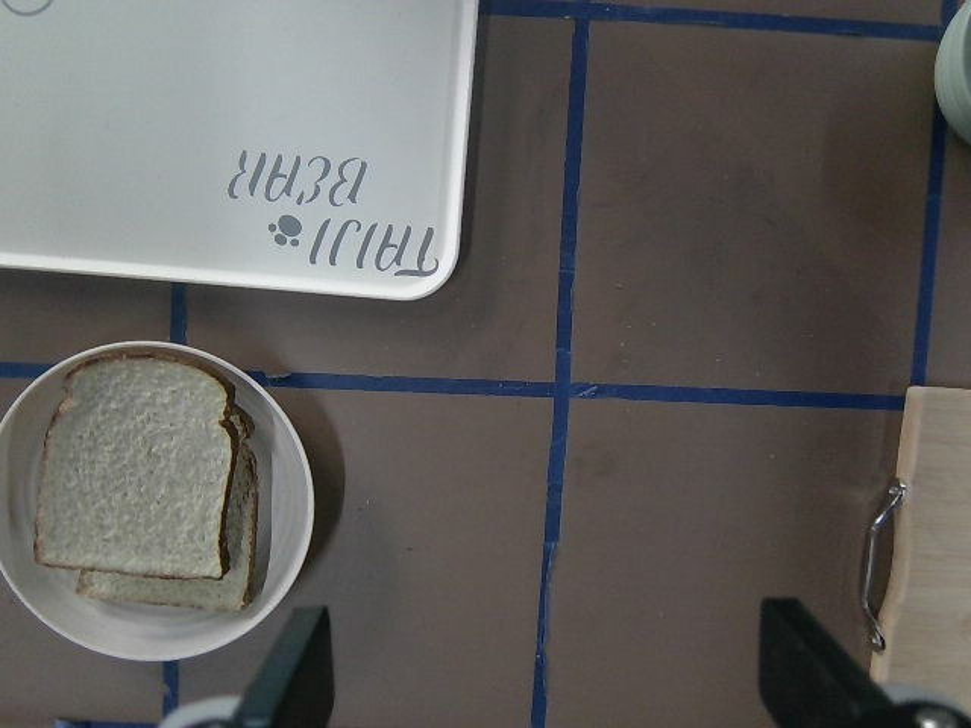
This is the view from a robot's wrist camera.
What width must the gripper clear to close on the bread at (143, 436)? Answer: 10 centimetres.
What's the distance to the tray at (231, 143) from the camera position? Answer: 43 centimetres.
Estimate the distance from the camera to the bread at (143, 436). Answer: 40 centimetres.
